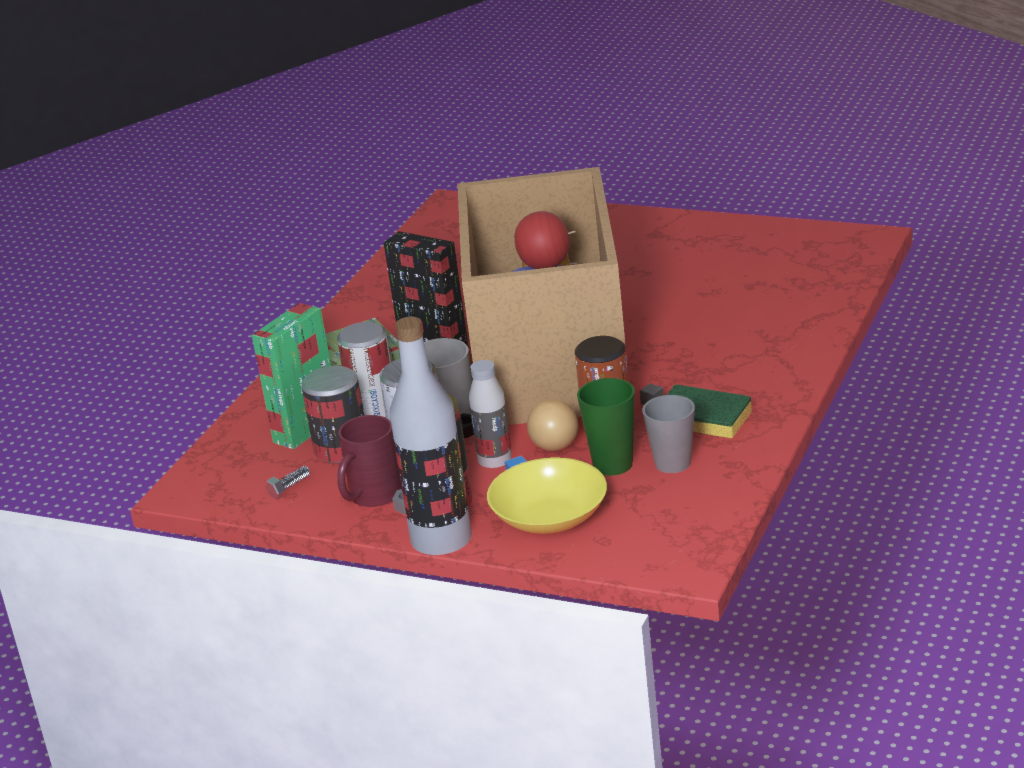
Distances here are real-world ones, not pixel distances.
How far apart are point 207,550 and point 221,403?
2.024 m

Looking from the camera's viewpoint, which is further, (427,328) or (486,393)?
(427,328)

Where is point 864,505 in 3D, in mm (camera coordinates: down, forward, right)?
(219, 3689, 636)

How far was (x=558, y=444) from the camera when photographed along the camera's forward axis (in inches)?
102.99

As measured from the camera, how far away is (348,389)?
263.0cm

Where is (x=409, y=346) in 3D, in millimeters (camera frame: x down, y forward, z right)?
(-43, 2354, -118)

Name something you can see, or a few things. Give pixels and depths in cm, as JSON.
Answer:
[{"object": "bolt", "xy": [286, 482], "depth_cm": 262.2}, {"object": "mug", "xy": [368, 461], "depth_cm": 254.6}]

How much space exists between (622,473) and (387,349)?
374 mm

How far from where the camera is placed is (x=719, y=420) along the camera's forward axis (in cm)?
262.1

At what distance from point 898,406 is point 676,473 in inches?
58.86

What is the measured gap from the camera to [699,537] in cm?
244.7

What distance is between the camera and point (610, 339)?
2.635 m

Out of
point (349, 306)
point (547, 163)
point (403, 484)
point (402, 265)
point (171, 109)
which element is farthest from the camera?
point (171, 109)

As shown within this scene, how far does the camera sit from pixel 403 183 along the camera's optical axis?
16.747 ft

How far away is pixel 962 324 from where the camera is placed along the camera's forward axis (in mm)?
4206

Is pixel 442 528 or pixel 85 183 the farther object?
pixel 85 183

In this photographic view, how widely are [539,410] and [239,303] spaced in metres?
2.136

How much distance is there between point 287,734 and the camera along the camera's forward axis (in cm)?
235.1
